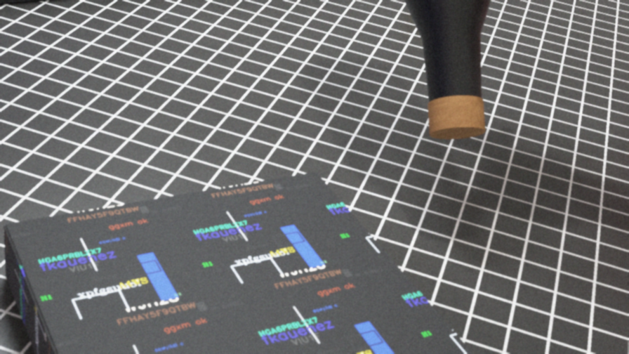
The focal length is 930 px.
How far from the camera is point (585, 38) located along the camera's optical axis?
2.575ft

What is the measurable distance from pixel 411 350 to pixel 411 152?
21.6cm

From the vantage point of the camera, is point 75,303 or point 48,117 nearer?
point 75,303

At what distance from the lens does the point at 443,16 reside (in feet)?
1.623

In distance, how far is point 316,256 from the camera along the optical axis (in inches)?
17.00

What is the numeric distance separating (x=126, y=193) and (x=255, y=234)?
3.91 inches

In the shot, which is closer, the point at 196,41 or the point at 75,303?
the point at 75,303

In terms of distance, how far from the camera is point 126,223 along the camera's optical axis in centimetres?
43.1

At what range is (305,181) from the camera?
0.483m

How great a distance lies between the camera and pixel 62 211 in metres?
0.481

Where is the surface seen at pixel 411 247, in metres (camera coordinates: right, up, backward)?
(0.052, -0.038, -0.500)

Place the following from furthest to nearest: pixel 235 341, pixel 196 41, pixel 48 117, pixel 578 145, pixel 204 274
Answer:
pixel 196 41 > pixel 578 145 > pixel 48 117 > pixel 204 274 > pixel 235 341

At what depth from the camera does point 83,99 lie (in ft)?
1.895

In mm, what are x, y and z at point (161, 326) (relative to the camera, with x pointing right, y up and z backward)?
(-62, -61, -378)

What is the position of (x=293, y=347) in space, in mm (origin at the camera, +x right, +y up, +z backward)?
(-9, -70, -380)

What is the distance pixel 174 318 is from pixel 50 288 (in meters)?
0.054

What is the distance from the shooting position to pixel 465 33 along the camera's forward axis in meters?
0.495

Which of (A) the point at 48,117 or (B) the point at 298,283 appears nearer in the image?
(B) the point at 298,283

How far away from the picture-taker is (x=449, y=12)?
49.4 centimetres

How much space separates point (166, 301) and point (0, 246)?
10.9cm

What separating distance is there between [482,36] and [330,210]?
1.127 ft

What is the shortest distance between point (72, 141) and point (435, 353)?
259mm

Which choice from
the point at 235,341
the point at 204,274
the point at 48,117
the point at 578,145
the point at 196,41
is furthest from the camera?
the point at 196,41
